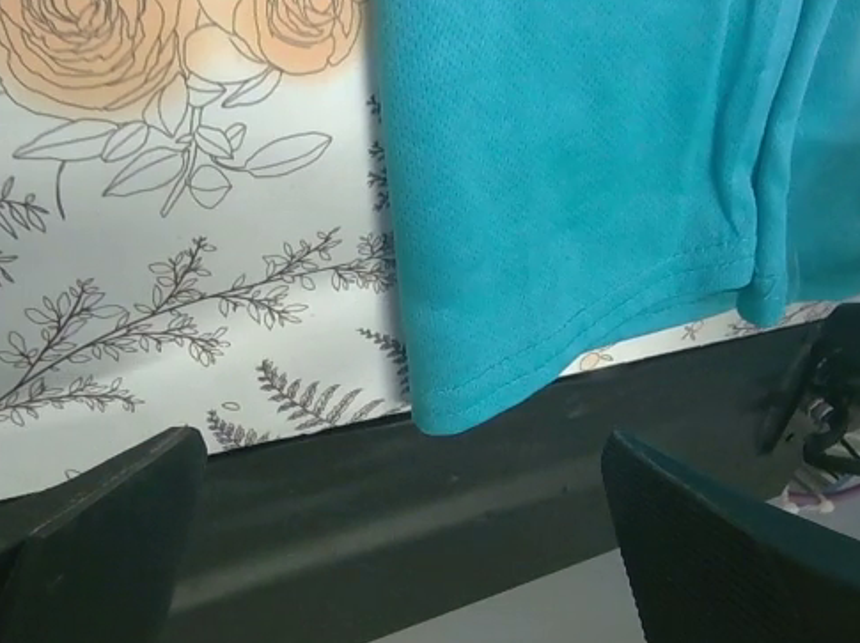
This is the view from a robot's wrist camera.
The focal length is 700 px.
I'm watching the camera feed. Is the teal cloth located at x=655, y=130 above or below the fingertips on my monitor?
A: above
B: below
A
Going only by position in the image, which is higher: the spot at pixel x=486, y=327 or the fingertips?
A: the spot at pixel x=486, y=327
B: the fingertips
A
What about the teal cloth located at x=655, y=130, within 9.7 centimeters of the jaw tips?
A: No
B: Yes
A
